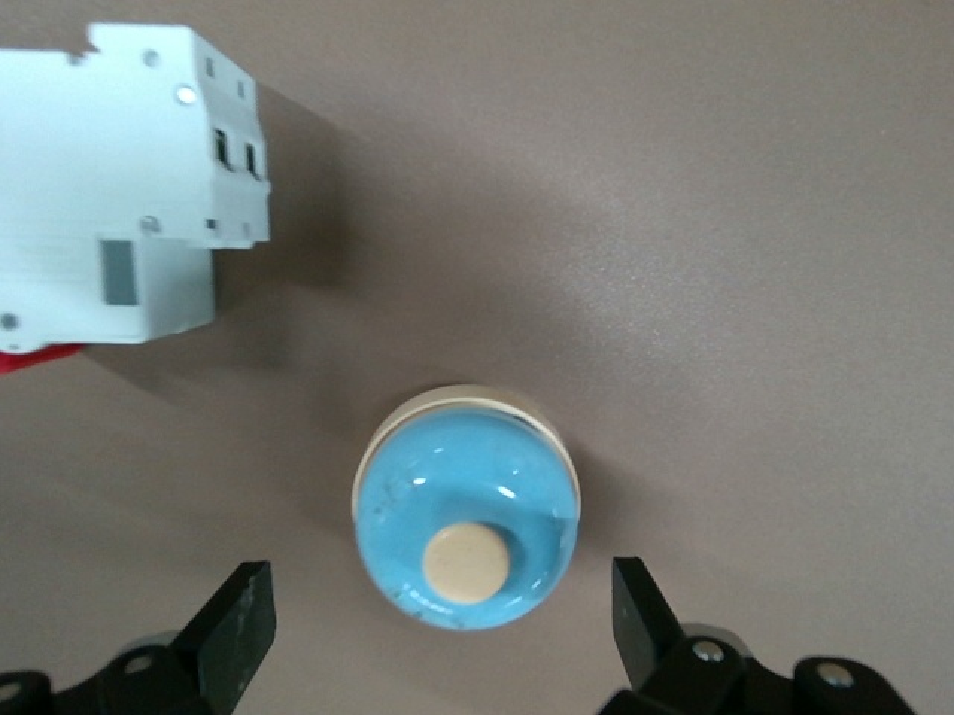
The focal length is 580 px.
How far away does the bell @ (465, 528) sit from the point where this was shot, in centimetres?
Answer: Around 13.4 centimetres.
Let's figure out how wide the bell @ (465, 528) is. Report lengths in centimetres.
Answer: Around 5.8 centimetres.
